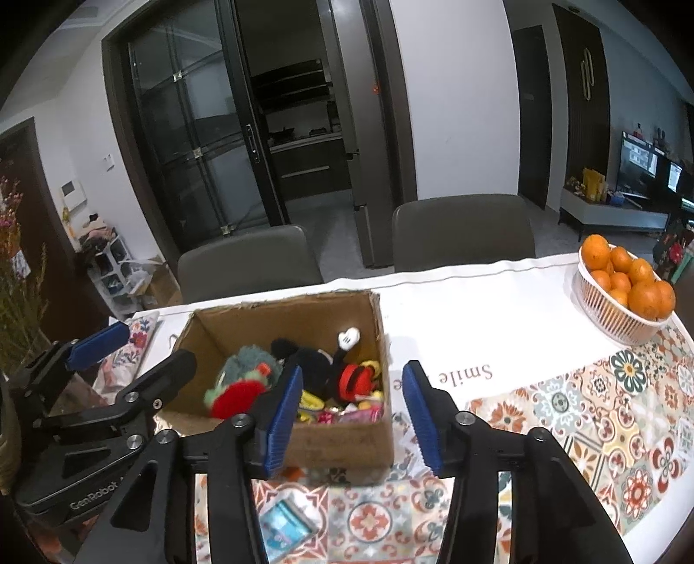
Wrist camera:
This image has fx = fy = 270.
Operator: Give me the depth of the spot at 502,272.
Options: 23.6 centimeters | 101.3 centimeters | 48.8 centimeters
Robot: 48.8 centimeters
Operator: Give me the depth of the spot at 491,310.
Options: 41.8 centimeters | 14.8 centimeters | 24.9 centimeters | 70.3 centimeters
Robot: 41.8 centimeters
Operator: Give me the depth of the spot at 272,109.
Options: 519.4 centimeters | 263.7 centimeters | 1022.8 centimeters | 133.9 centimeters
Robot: 263.7 centimeters
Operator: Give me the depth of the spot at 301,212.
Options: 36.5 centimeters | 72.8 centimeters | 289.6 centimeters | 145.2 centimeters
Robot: 289.6 centimeters
